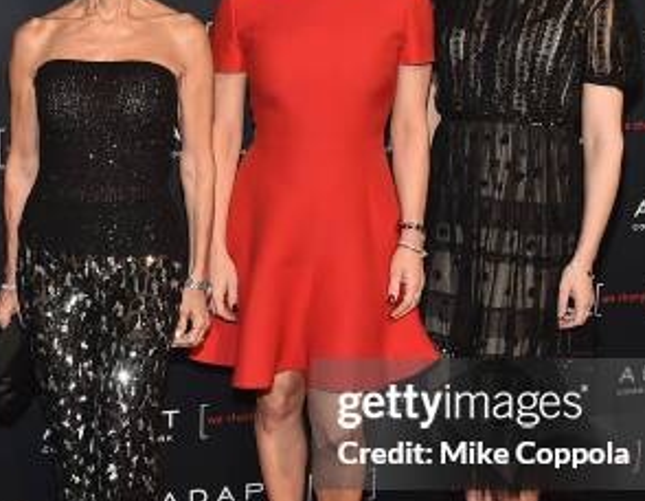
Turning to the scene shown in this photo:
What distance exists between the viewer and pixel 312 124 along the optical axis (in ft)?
9.38

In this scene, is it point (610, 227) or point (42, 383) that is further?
point (610, 227)

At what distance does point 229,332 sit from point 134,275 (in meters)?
0.44

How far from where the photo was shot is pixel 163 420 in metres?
2.94

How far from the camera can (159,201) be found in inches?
109

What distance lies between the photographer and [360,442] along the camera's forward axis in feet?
10.3

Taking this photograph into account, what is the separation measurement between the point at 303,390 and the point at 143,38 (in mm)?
1014

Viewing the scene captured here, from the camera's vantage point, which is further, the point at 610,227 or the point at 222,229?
the point at 610,227

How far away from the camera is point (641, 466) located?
4.03 m

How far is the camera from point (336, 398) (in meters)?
3.05

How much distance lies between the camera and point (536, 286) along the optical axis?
3013mm

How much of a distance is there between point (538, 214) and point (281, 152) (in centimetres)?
65

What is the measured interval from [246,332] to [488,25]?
957 millimetres

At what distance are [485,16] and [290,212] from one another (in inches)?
26.6

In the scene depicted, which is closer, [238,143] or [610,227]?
[238,143]

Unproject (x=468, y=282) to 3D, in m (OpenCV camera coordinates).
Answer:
(0.36, 0.08, 3.04)

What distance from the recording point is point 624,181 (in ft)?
12.3

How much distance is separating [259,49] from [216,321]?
716 millimetres

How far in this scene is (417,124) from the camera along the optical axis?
2.97 meters

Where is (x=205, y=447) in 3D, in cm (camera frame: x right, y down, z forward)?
(-35, 58, 351)

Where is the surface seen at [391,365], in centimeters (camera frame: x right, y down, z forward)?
(17, 29, 305)
